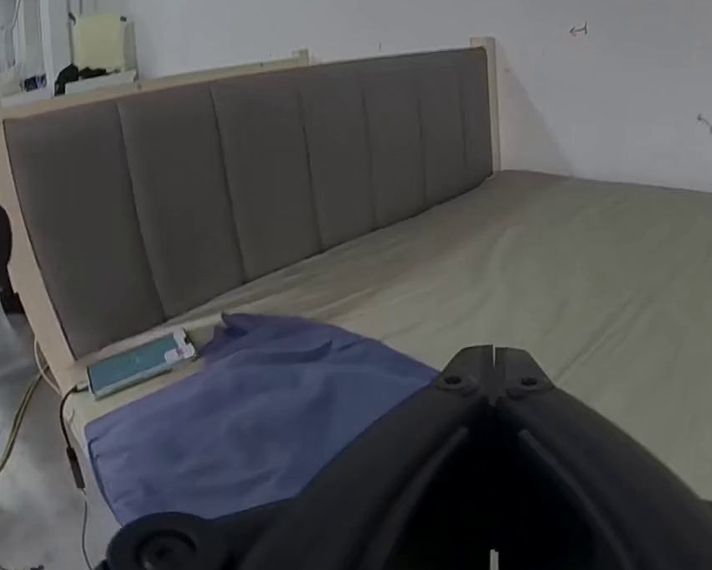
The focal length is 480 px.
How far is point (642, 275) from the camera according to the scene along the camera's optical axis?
0.65 m

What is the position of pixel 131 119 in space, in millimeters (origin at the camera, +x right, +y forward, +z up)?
(-336, 629, 212)

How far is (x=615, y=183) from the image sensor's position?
3.364 ft

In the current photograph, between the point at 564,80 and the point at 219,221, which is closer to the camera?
the point at 219,221

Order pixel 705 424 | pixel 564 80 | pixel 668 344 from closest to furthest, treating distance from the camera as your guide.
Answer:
pixel 705 424 < pixel 668 344 < pixel 564 80

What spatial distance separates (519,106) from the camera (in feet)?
3.86

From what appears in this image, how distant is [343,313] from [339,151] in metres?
0.34

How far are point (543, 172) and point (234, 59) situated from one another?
1.68m

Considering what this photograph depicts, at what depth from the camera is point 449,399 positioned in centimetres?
9.3

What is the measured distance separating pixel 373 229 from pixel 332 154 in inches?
7.68

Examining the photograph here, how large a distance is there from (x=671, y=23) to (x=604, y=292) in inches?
27.40

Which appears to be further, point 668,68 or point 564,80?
point 564,80

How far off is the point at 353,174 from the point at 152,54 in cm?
282.7

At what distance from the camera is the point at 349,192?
3.072ft

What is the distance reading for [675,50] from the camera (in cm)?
80.4

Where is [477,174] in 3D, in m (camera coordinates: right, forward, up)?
(0.320, 1.207, 0.288)

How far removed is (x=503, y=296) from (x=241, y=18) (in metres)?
1.96

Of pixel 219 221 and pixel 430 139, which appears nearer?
pixel 219 221

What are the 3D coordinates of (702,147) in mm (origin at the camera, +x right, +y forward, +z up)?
(793, 860, 286)

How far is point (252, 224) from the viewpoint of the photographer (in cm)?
81.7

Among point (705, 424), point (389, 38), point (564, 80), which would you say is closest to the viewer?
point (705, 424)

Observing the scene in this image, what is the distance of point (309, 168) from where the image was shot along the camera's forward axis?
858mm

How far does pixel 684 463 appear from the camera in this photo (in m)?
0.36
